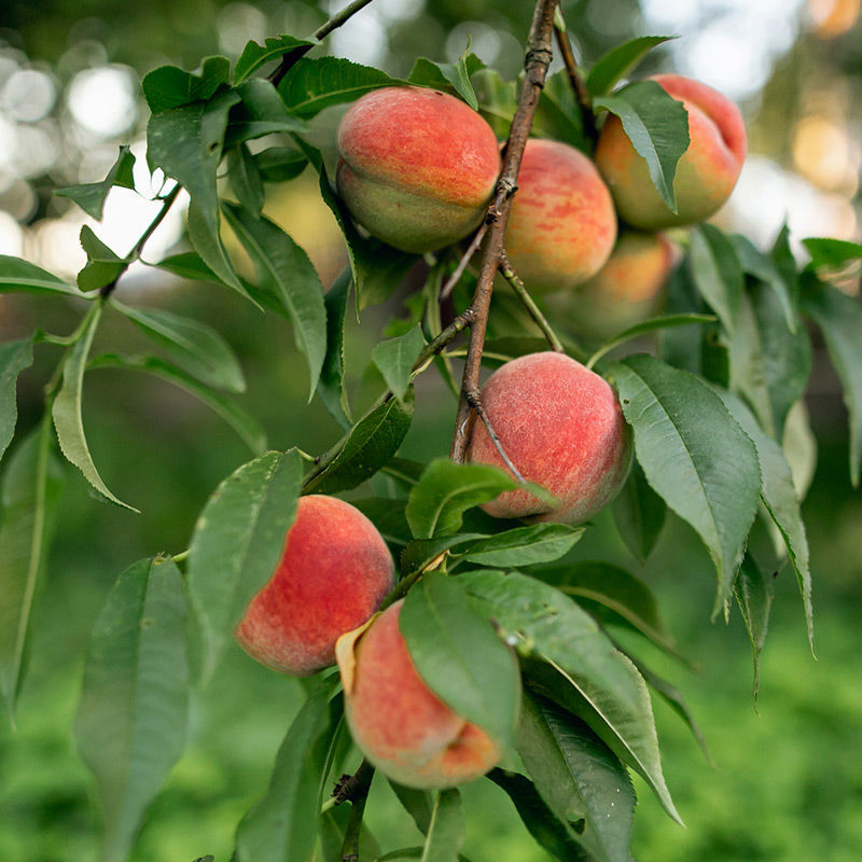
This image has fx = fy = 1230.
[INFO] the green leaf @ <778, 499> depth value: 495 mm
[INFO] depth at the thin twig @ <574, 77>: 592 mm
[INFO] Distance (the thin twig @ <574, 77>, the green leaf @ <778, 499>): 231 mm
[INFO] the cluster of peaches depth estimate: 490 mm
[INFO] the spot at <161, 569> depth: 446 mm
[INFO] lens-to-peach @ <407, 714> distance: 407 mm
[INFO] est. distance the cluster of peaches @ <527, 399> to the peach @ <407, 714>: 143 mm
